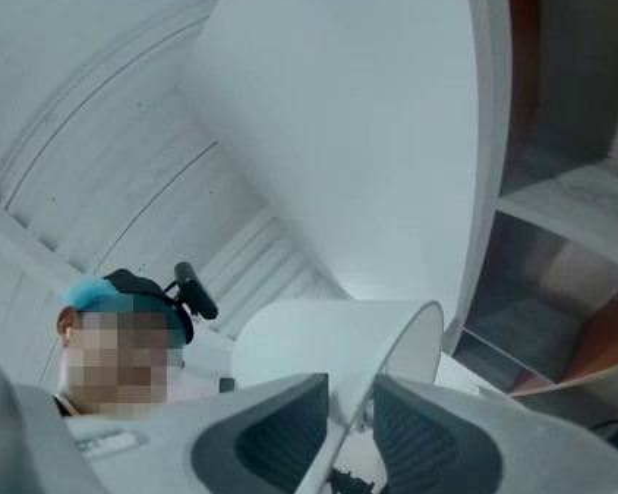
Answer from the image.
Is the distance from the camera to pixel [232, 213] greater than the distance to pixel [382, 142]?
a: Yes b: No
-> a
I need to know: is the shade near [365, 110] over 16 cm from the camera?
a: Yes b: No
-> a
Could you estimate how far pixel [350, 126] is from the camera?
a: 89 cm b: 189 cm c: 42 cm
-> c
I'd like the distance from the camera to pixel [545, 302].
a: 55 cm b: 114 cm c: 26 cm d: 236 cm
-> c
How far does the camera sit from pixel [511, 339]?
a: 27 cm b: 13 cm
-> a
